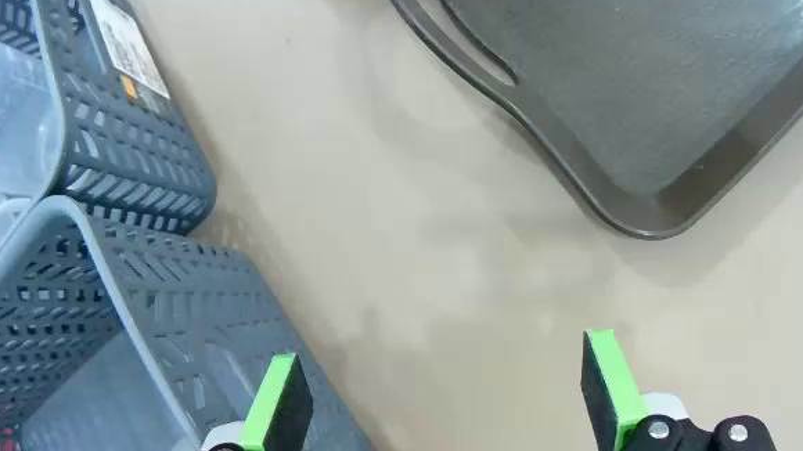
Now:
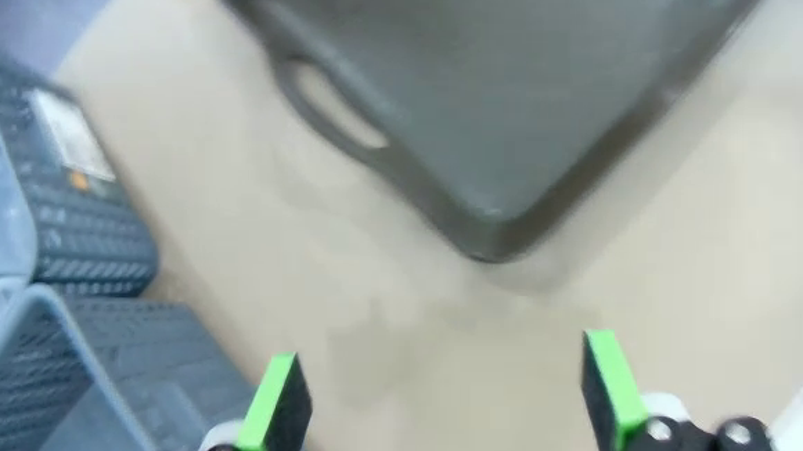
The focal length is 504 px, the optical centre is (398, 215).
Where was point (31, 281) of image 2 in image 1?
[49, 191]
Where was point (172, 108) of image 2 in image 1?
[249, 23]
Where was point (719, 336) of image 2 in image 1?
out of view
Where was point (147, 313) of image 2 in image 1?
[196, 256]
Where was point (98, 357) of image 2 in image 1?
[128, 304]
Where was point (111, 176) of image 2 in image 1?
[167, 96]
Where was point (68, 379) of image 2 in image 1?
[84, 329]
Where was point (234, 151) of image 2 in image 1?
[322, 76]
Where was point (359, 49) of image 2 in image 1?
out of view
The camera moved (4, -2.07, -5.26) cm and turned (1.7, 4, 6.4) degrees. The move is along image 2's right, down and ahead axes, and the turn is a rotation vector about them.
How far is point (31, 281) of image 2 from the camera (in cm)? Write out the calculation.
In image 1: (49, 191)
Lens distortion: too large to triangulate
Depth by eye ≈ 19.9 cm
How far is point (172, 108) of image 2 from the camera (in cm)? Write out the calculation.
In image 1: (249, 23)
Lens distortion: too large to triangulate
Depth by eye ≈ 33.6 cm
